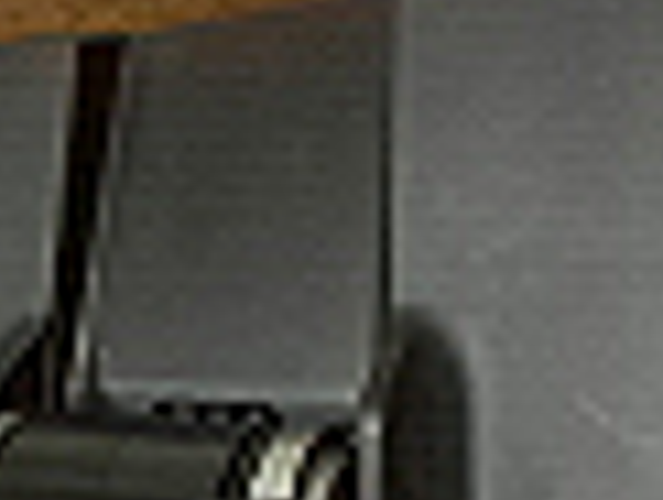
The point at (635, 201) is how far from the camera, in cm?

45.3 centimetres

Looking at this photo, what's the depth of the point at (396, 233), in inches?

18.7 inches

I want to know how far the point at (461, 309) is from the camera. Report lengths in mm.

459 millimetres

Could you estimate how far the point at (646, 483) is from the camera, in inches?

16.8 inches

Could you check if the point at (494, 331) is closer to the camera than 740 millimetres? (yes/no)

Yes

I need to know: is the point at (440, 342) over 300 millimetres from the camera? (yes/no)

Yes

